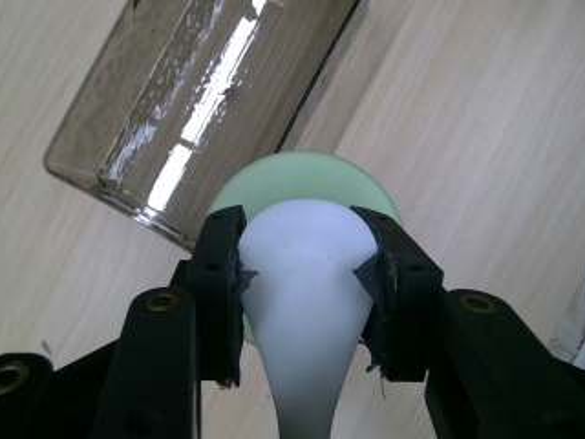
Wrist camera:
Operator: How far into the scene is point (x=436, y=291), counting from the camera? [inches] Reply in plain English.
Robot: Along the camera's viewing axis, point (x=436, y=291) is 3.1 in out.
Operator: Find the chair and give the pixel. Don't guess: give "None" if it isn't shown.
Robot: None
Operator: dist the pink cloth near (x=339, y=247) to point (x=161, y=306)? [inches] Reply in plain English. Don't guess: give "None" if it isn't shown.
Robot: None
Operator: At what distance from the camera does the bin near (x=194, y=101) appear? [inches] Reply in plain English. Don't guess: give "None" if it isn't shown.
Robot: The distance between the lens and the bin near (x=194, y=101) is 14.1 in.
